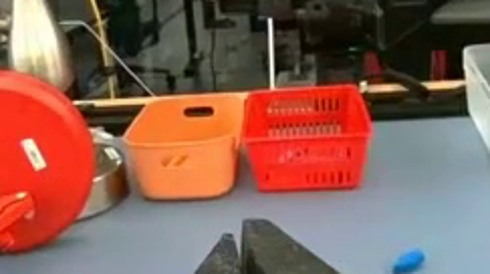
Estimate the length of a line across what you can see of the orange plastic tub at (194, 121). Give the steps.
Actual size: about 9.8 cm
Edge pixels: (128, 147), (238, 147)
Size in pixels = 238 - 128 = 110 px
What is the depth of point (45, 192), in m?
0.503
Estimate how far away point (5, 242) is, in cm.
44.9
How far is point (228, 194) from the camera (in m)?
0.592
